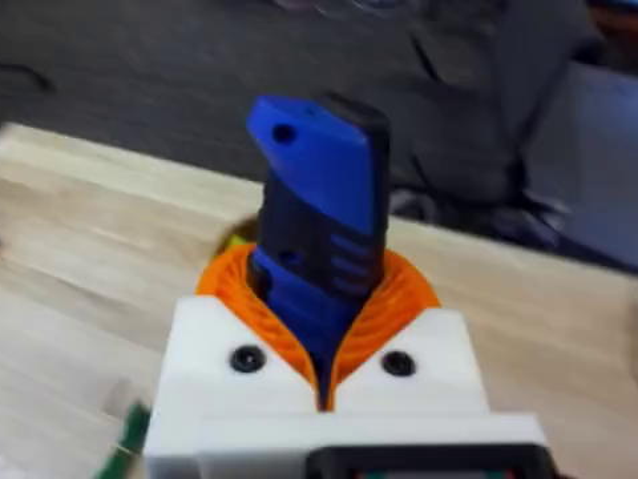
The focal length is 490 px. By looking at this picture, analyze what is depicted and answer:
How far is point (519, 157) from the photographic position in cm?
131.5

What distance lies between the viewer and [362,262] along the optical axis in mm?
155

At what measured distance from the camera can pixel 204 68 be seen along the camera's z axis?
104.40 inches

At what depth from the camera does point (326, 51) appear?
2636mm

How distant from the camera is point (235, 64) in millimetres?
2650

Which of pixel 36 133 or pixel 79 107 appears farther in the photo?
pixel 79 107

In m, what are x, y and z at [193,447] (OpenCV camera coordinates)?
(-0.026, 0.043, 0.101)

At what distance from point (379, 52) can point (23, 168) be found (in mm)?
2075

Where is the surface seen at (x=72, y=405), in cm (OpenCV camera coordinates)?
(-31.5, 21.1, 62.1)

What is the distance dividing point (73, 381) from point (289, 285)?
597 millimetres

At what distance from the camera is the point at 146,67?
8.891ft

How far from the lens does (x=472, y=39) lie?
2568 mm

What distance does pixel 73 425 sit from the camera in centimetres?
60.5

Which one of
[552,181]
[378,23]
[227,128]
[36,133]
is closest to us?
[36,133]

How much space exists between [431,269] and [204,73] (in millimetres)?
2286

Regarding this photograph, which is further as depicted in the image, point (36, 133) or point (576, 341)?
point (36, 133)

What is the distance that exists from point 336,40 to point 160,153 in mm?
1174

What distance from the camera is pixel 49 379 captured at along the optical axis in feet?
2.114

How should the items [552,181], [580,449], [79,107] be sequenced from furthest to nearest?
1. [79,107]
2. [552,181]
3. [580,449]

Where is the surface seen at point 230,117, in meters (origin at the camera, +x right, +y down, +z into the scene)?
(-0.436, -0.601, 2.383)

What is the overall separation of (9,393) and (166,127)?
1937mm

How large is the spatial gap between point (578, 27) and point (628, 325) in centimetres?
68.9

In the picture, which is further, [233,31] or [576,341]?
[233,31]
